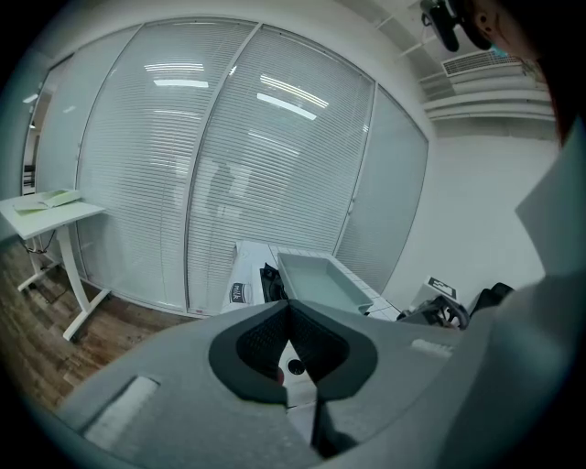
Range to the point located at (317, 279)? Answer in a sentence. Answer: Along the camera's viewing axis, the point located at (317, 279) is 341 mm out.
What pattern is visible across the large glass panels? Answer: The panels show fine horizontal lines from the slats of the blinds.
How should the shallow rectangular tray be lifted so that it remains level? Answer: By supporting opposite sides evenly.
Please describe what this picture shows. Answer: A wide-angle view from a gripper shows an indoor room with blind-covered glass panels, a rectangular tray on a white surface, and a white table on the left.
